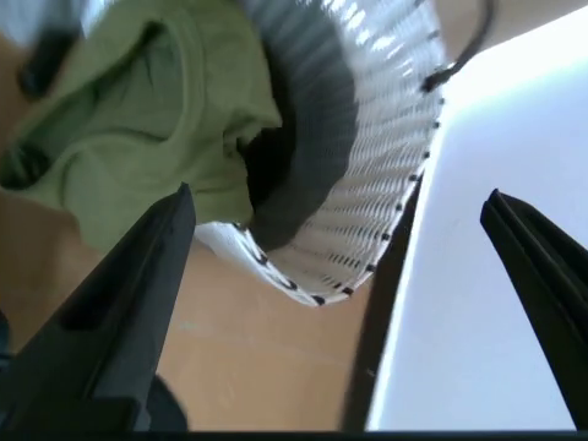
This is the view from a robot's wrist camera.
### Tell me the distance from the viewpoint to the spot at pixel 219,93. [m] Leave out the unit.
0.204

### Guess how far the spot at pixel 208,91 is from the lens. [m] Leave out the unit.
0.201

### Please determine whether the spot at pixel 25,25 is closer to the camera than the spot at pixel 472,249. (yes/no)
Yes

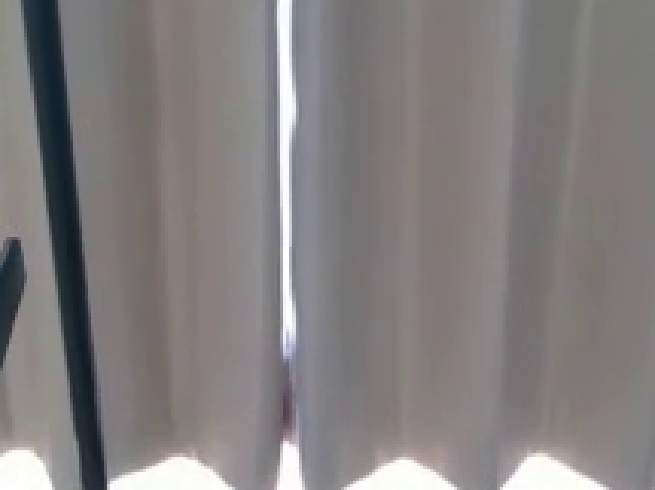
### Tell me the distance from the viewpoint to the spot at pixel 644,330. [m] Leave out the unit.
0.997

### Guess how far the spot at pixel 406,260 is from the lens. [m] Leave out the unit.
0.975

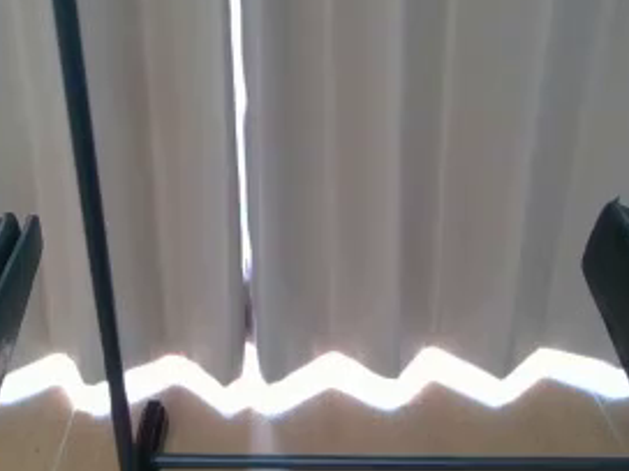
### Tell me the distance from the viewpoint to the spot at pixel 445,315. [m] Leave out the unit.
1.128

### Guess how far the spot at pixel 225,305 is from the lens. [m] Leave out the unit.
1.119

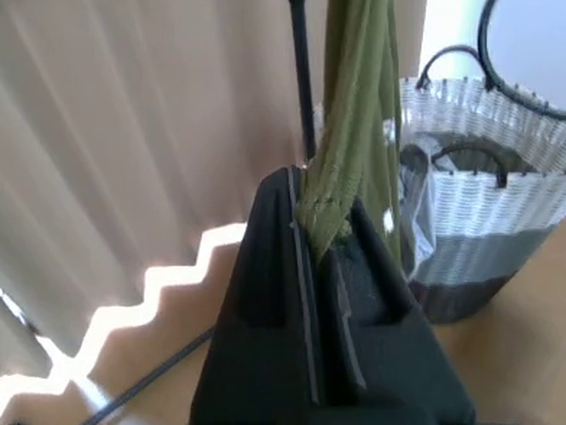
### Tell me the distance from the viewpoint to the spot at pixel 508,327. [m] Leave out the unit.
1.065

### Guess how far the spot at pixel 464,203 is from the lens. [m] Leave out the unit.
0.770

